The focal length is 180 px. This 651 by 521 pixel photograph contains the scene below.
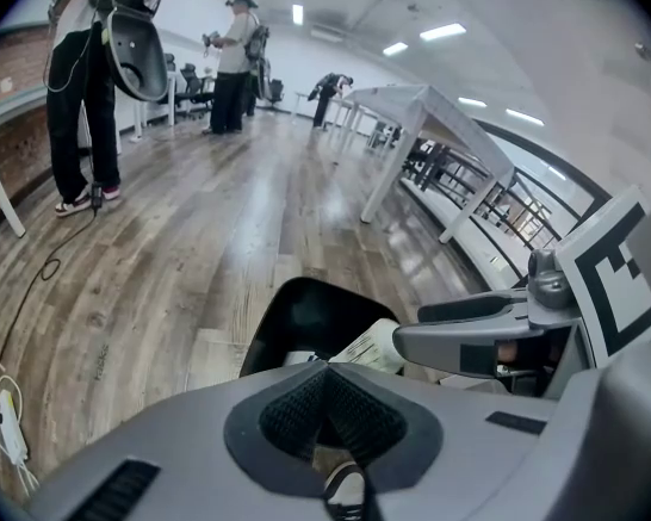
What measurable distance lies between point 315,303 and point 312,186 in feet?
3.50

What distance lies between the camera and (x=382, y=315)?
307 mm

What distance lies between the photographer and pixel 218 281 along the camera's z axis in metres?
0.53

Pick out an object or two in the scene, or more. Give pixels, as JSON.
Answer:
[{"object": "railing", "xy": [510, 221]}]

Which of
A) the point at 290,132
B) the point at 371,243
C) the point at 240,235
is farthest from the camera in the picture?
the point at 290,132

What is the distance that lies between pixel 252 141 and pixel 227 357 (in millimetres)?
2106

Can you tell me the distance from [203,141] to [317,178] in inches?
50.39

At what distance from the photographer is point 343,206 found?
1.13 meters

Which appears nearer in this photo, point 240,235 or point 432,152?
point 240,235

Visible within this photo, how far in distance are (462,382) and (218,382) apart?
2.247 ft

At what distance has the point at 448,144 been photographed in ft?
4.18

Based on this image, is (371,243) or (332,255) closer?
(332,255)

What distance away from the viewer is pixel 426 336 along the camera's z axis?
0.342 ft

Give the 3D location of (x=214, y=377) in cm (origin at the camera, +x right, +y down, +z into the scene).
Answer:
(-27.0, 27.6, 34.2)

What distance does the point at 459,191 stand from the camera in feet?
7.38

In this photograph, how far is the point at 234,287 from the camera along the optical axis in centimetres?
52.8

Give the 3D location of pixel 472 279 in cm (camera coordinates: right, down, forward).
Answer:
(102.9, 11.7, 105.2)

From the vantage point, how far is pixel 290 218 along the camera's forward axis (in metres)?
0.87
